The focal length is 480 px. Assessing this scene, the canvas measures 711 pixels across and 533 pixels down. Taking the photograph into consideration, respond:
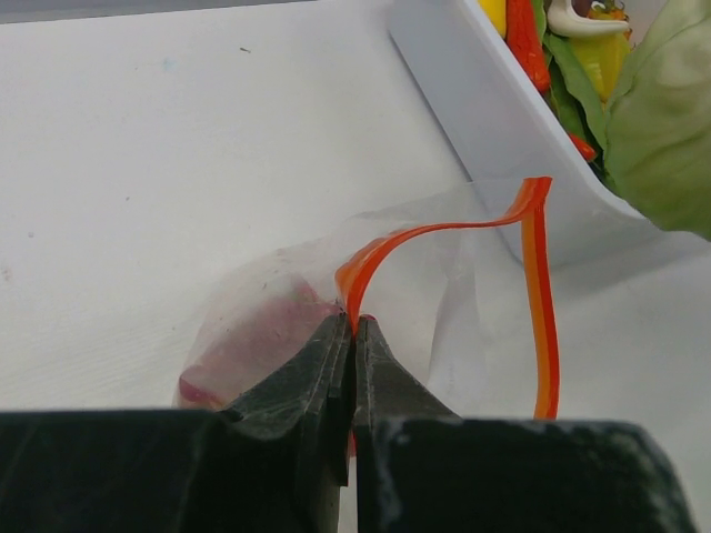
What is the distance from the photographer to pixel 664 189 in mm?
164

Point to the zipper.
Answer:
(540, 311)

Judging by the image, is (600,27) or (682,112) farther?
(600,27)

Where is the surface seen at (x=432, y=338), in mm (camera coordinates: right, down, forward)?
(69, 63, 425)

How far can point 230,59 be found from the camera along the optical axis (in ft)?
1.709

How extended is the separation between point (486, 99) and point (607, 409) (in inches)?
12.19

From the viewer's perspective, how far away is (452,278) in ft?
1.500

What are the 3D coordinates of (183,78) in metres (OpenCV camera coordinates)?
(-0.173, -0.190, 0.493)

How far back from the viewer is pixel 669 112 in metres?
0.150

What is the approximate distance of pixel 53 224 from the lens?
1.275 ft

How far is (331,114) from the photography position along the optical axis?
52.1 centimetres

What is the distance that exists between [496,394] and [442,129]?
0.304 metres

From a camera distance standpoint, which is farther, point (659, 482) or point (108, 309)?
point (108, 309)

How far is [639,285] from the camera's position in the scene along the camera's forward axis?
0.517 m

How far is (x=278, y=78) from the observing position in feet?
1.725

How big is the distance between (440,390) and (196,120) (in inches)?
13.41

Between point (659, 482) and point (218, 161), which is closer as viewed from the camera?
point (659, 482)

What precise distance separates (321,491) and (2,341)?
357 mm
